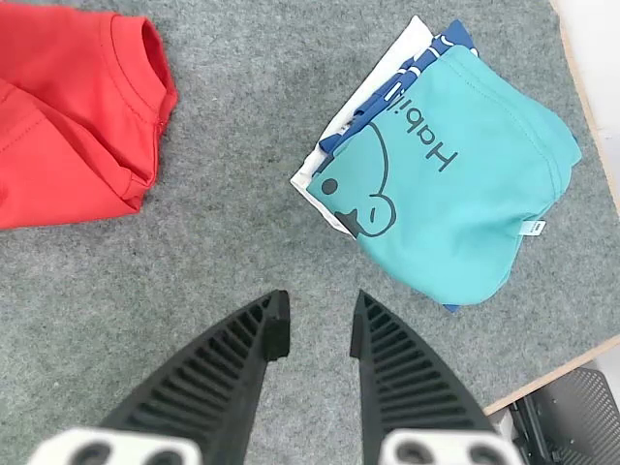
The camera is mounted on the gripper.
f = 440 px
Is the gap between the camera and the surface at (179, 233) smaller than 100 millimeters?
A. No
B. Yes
A
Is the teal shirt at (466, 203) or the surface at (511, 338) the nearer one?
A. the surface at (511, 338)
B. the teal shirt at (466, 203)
B
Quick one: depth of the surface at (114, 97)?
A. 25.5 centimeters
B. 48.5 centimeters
A
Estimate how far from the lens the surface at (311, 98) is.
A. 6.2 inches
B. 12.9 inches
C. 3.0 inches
B
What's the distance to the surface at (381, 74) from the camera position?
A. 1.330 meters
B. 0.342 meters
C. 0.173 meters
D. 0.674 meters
B
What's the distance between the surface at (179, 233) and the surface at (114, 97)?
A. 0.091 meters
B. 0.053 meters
A
